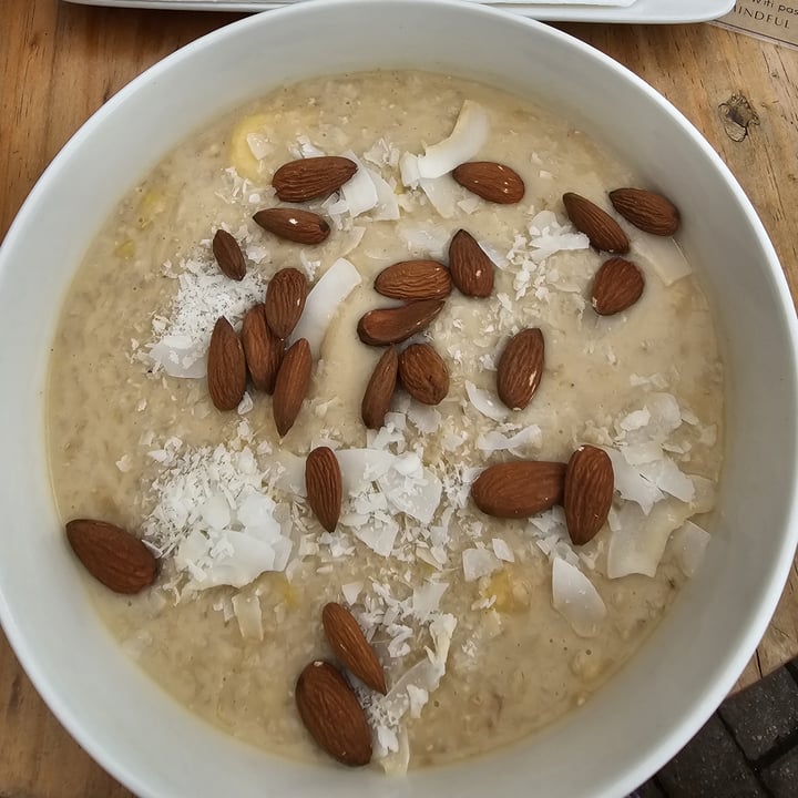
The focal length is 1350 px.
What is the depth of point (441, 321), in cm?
30.4
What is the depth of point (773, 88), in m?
0.332
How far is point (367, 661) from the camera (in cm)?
28.5
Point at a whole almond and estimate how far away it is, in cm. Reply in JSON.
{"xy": [333, 714], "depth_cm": 28.4}
